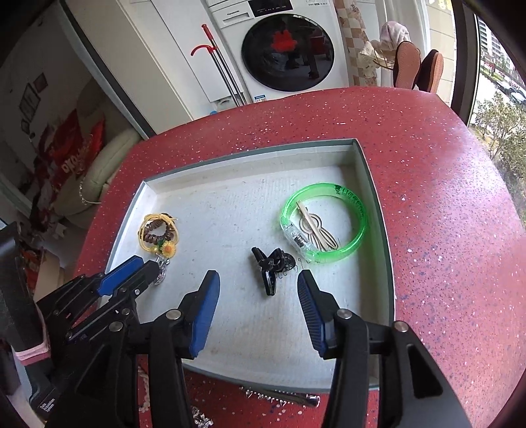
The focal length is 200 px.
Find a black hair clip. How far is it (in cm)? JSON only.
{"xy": [280, 260], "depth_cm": 15.2}
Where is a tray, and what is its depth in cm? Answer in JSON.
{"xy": [227, 202], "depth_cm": 22.6}
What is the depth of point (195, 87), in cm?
95.5
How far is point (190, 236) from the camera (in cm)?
21.8
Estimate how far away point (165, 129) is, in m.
0.968
